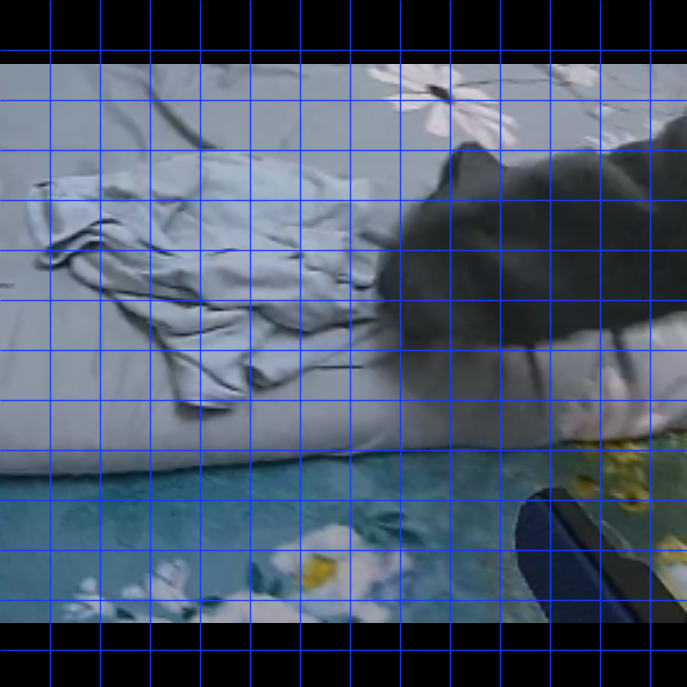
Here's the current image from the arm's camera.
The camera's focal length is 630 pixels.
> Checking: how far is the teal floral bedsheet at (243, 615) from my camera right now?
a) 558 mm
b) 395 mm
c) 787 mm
b) 395 mm
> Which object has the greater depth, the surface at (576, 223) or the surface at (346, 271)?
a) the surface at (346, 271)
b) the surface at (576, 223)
a) the surface at (346, 271)
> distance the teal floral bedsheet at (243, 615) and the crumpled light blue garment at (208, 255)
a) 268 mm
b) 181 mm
a) 268 mm
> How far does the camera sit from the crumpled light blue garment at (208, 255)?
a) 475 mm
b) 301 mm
a) 475 mm
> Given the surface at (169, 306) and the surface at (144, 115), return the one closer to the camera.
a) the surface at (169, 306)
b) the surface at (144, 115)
a) the surface at (169, 306)
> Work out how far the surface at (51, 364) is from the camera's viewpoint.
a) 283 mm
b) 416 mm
b) 416 mm
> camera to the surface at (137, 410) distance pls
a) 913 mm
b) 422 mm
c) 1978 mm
b) 422 mm
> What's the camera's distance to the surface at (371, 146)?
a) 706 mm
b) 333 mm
a) 706 mm
